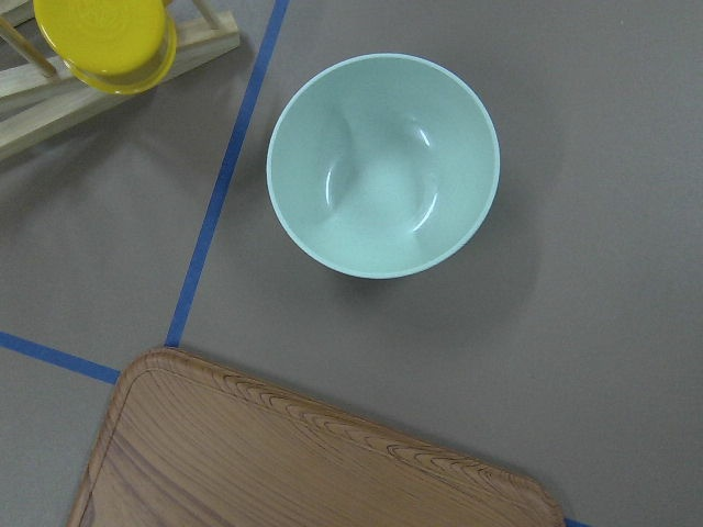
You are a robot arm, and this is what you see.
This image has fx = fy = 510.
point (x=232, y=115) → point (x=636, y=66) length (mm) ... 282
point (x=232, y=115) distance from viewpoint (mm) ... 371
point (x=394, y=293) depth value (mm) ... 340
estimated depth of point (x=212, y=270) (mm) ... 356
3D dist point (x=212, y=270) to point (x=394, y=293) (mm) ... 128
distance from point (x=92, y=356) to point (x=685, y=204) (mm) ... 411
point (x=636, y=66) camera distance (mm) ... 344
